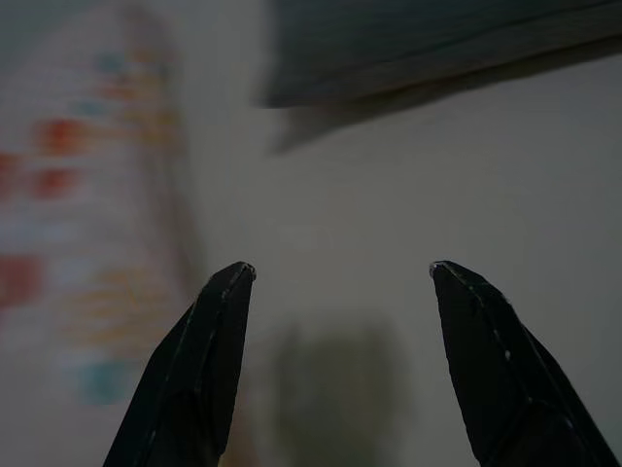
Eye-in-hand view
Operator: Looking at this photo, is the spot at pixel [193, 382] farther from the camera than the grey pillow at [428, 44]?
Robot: no
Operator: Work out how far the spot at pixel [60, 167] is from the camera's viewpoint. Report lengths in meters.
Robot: 0.288 meters
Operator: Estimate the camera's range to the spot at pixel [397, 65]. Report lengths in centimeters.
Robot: 26.9 centimeters
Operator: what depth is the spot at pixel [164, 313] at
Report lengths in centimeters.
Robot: 25.2 centimeters
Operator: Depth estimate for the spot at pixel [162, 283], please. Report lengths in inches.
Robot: 10.4 inches
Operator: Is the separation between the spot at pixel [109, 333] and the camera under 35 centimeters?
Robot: yes
